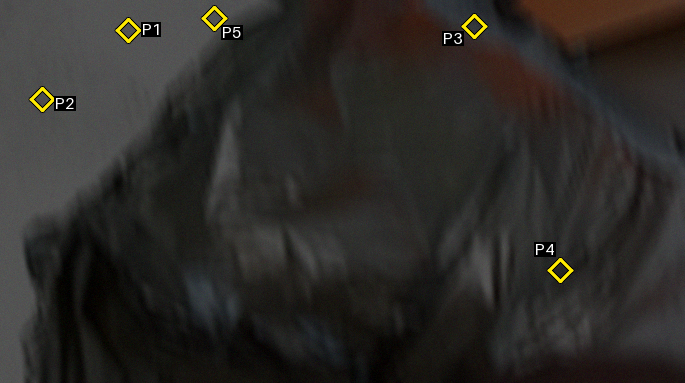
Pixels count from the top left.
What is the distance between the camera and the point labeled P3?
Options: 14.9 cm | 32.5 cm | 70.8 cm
70.8 cm
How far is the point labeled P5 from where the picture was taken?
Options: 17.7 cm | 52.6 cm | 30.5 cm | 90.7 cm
52.6 cm
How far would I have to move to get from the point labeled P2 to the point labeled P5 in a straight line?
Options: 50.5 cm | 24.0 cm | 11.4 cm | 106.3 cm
24.0 cm
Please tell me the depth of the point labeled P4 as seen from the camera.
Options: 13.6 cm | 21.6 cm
13.6 cm
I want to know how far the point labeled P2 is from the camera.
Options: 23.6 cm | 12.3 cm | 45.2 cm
45.2 cm
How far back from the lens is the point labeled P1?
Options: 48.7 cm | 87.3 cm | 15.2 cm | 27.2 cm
48.7 cm
